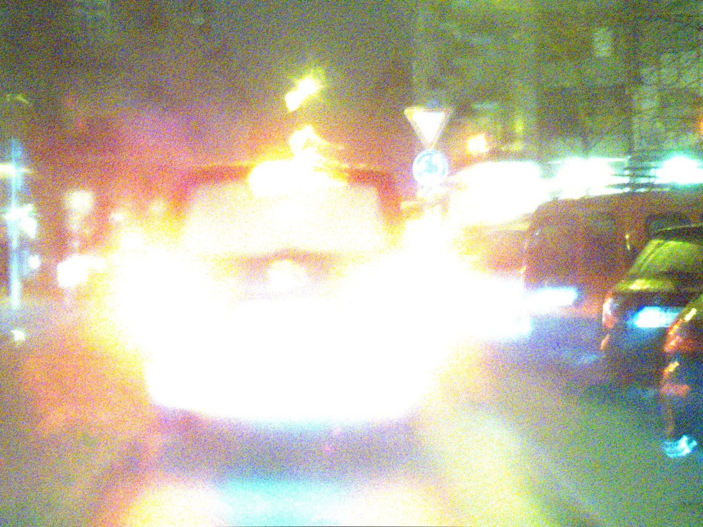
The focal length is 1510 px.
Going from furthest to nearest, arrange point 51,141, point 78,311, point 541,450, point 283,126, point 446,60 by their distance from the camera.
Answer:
point 51,141
point 78,311
point 446,60
point 541,450
point 283,126

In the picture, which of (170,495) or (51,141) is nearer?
(170,495)

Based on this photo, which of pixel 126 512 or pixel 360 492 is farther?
pixel 360 492

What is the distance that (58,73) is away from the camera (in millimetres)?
59754

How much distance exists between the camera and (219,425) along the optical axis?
976 cm

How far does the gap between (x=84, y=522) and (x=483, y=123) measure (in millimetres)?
19244

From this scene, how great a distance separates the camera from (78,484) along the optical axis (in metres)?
9.05

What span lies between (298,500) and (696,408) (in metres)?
2.40

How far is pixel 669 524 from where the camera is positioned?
7777 millimetres

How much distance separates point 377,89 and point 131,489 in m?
18.3

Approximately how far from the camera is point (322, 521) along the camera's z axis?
795cm

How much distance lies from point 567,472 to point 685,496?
1413 mm

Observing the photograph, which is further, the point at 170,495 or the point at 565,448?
the point at 565,448

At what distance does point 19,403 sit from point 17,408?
2.03 feet

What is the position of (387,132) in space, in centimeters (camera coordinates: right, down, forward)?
(63, -229, 2657)

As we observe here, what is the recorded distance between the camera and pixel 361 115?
2651 centimetres

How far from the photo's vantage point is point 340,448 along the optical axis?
32.7 ft

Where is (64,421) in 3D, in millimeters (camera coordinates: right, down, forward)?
(-2280, 1248, 11954)

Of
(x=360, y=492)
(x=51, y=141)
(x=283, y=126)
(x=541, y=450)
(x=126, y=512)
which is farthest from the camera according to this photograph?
(x=51, y=141)

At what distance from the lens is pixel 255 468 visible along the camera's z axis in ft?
31.9

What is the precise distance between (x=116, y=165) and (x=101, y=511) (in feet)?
177

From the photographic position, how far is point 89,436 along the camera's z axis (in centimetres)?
1124

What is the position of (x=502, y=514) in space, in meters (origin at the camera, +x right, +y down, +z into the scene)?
(0.82, 1.35, 8.16)
